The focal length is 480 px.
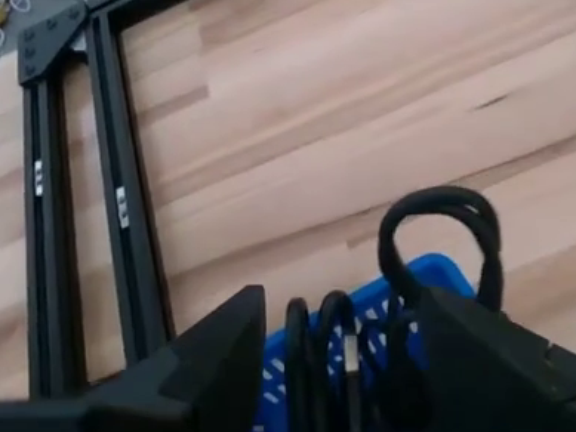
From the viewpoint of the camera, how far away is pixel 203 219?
0.283 m

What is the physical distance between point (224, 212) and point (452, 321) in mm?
207

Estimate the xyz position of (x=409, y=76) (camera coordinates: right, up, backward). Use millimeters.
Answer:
(73, 84, -286)

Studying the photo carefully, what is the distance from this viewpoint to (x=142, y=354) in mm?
237

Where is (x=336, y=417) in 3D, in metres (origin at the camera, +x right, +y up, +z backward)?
(0.016, -0.067, -0.157)

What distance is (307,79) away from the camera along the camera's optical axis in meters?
0.308

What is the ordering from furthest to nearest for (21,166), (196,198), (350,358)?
(21,166) → (196,198) → (350,358)

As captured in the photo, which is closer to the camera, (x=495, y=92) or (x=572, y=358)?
(x=572, y=358)

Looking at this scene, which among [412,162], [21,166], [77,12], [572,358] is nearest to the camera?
[572,358]

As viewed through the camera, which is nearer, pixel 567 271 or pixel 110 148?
pixel 567 271

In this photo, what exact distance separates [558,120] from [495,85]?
4.0cm

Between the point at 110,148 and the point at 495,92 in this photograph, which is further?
the point at 110,148

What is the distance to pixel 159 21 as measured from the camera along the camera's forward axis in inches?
14.89

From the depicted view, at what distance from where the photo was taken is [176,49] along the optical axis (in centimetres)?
35.8

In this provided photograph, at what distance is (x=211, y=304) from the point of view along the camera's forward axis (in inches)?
10.12

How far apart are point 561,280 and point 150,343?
0.645ft

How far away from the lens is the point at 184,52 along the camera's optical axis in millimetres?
354

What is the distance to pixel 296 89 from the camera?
0.307 meters

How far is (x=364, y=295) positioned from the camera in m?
0.177

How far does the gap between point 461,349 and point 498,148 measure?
193 millimetres

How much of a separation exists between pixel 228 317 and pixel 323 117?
221 millimetres

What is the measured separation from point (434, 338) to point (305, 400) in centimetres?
7.2

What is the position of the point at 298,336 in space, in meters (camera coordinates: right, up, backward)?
(0.003, -0.039, -0.154)
